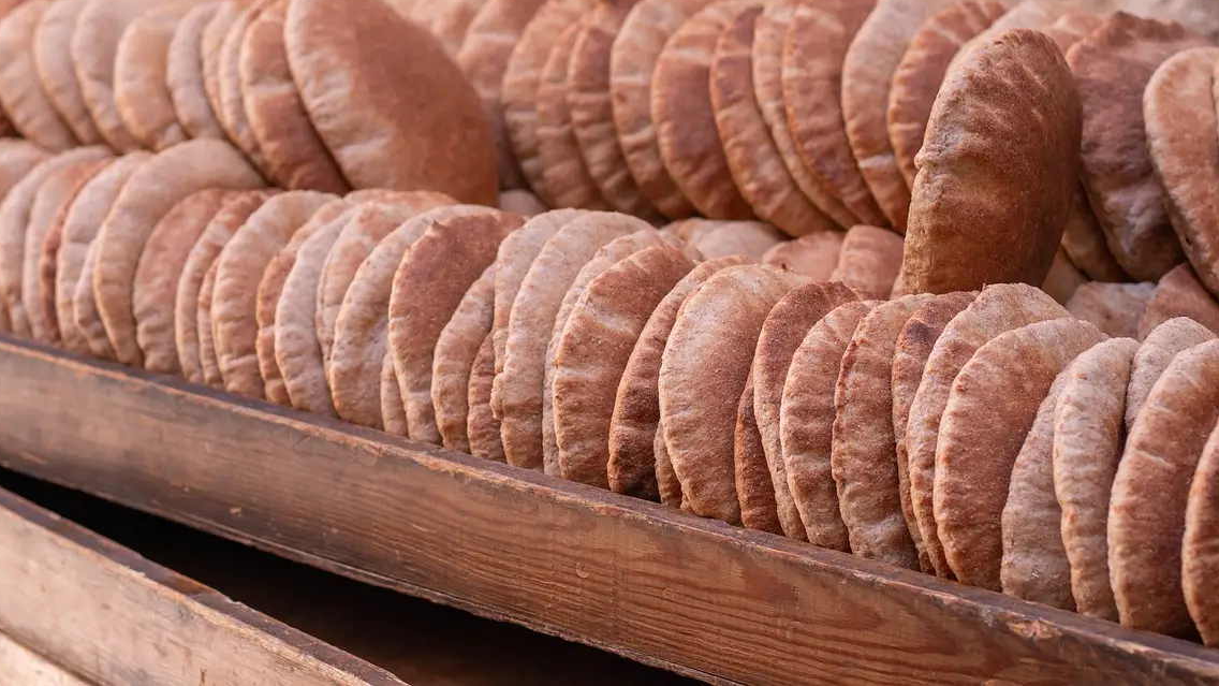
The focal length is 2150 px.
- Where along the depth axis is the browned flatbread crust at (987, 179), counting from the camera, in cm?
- The distance from the camera to the browned flatbread crust at (987, 179) comes out to 121.7 centimeters.
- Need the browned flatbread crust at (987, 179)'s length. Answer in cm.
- A ruler laid along the browned flatbread crust at (987, 179) would read about 15.3 centimeters.
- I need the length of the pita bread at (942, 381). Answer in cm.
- Physically, the pita bread at (942, 381) is about 14.7 centimeters in length.
